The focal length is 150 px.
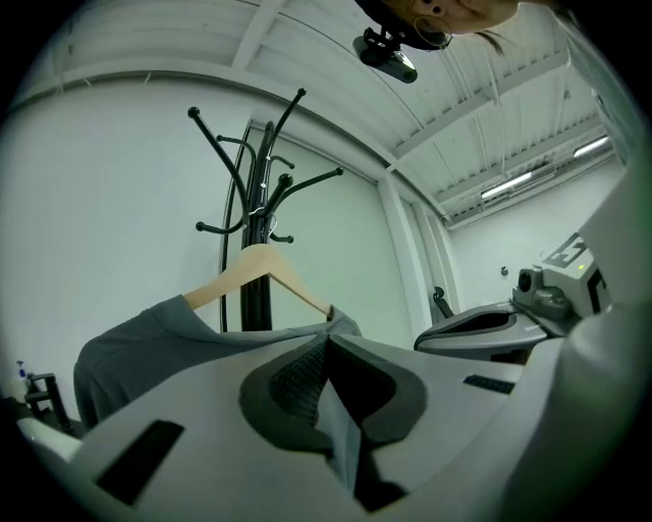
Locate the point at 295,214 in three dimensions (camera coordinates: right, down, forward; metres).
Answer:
(-0.204, -0.295, 0.980)

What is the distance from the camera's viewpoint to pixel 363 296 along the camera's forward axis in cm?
112.3

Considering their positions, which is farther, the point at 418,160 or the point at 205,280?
the point at 418,160

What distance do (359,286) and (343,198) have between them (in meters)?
0.81

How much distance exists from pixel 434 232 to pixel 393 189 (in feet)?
5.68

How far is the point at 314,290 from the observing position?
895 mm

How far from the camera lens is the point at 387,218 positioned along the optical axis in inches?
68.27

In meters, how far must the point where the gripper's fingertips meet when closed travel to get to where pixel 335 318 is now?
0.17

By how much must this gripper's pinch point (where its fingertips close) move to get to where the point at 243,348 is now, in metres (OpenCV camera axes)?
(-0.103, 0.049, 0.039)

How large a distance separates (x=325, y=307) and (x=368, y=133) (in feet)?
6.73

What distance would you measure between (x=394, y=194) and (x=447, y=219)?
2942mm

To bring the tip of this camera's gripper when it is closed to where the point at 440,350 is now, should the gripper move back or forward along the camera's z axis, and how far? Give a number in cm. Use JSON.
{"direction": "back", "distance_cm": 2.1}

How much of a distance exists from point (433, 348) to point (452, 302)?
10.920ft

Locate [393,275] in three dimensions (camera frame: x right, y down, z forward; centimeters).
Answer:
(67.7, 16.9, 147.1)

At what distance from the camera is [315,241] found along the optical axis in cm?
101.1

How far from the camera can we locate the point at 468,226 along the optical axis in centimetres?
320.9

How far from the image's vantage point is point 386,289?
132.9 cm

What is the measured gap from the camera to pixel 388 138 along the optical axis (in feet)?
5.07

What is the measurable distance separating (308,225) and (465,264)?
433.8 centimetres

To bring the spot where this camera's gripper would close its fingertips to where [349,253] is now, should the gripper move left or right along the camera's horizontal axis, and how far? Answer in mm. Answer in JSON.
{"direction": "right", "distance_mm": 171}

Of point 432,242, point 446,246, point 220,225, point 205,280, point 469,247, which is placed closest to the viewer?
point 205,280

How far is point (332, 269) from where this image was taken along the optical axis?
3.353 ft

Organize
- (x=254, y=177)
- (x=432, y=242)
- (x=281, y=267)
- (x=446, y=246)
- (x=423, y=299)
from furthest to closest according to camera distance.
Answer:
(x=446, y=246) > (x=432, y=242) > (x=423, y=299) > (x=254, y=177) > (x=281, y=267)

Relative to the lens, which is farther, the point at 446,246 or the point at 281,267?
the point at 446,246

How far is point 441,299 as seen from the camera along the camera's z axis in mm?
1773

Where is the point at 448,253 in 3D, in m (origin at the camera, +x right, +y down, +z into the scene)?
(2.527, -0.121, 2.683)

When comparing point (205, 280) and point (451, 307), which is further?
point (451, 307)
